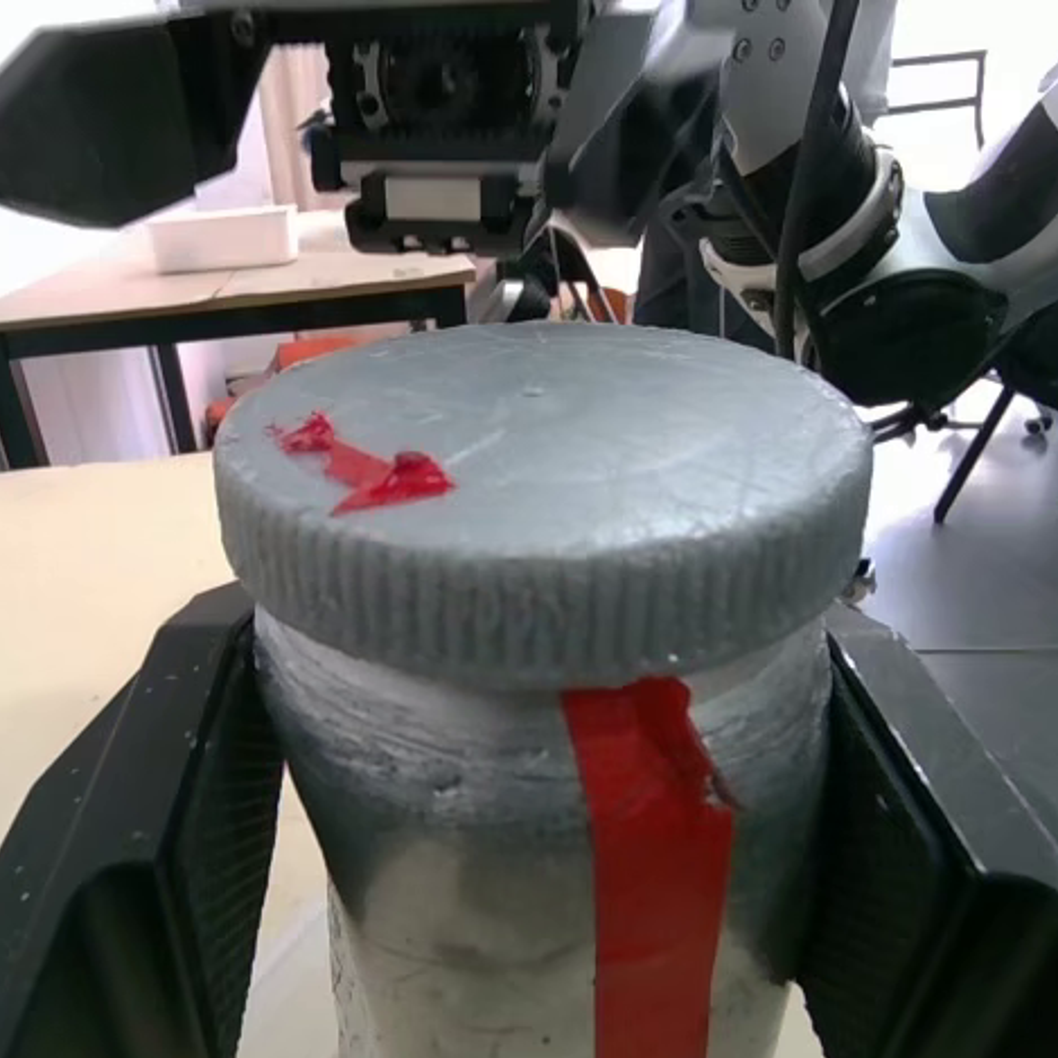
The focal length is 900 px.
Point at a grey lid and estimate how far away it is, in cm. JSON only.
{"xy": [533, 483], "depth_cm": 6.2}
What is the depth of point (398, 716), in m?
0.06
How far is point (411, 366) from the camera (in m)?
0.08
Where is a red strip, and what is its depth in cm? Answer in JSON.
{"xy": [646, 905], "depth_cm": 6.5}
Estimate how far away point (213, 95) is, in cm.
14.6
